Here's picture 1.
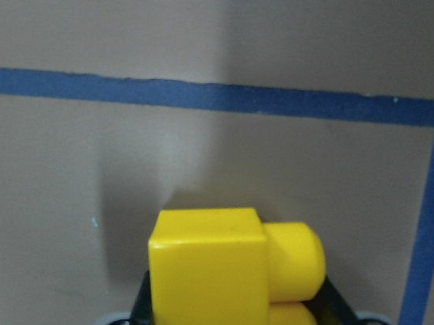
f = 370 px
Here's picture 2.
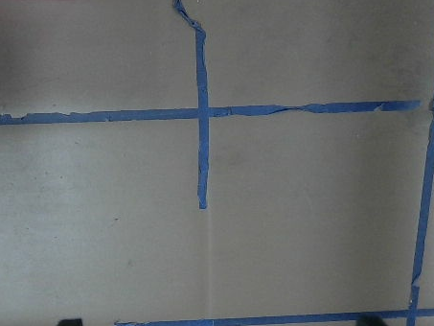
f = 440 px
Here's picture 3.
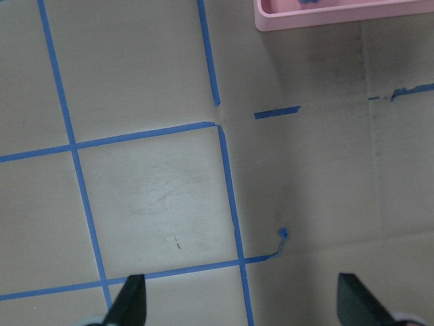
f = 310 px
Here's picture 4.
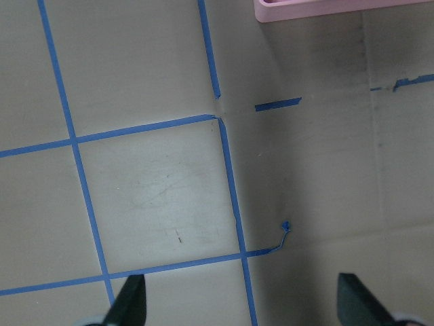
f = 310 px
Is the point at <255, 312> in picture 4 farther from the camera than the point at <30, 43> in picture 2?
yes
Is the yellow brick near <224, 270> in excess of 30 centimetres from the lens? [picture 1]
no
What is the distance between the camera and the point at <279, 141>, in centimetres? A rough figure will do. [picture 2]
approx. 46 centimetres
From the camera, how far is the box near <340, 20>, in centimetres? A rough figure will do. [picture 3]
approx. 45 centimetres
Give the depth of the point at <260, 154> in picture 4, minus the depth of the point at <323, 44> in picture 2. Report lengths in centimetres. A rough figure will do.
7 centimetres
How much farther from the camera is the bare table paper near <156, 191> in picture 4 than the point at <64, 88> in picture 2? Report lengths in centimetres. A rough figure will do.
9 centimetres
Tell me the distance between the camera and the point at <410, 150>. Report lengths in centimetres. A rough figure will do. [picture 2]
approx. 48 centimetres
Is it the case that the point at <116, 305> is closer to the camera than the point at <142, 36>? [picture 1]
no
